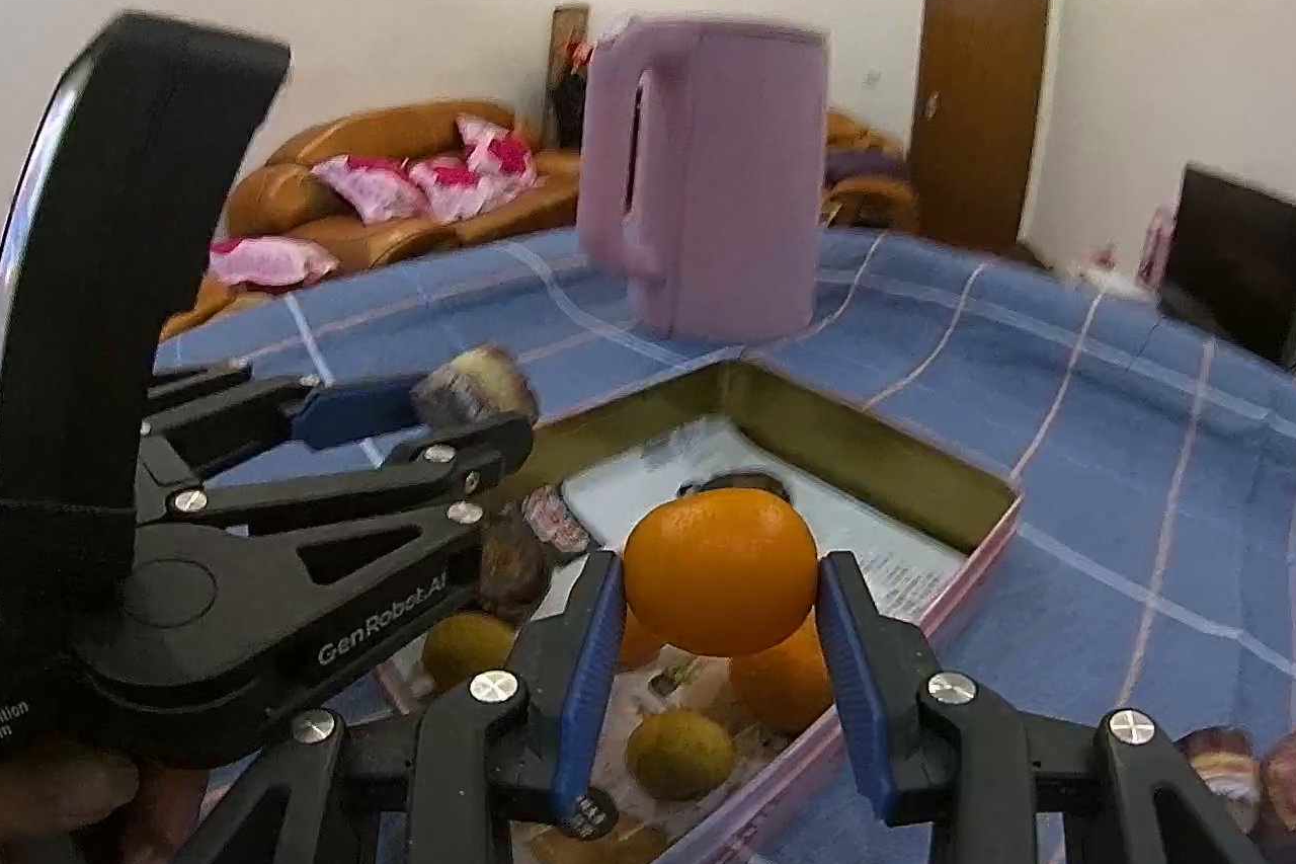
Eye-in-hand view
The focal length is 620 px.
- A scan reads the image's pixels row by row starting from the top. Which does it reach first, the orange located at (717, 566) or the tall pink kettle located at (711, 228)?
- The tall pink kettle.
- In a coordinate system for this image where y increases upward, would the orange located at (717, 566) get a higher y value than the tall pink kettle located at (711, 228)?
- No.
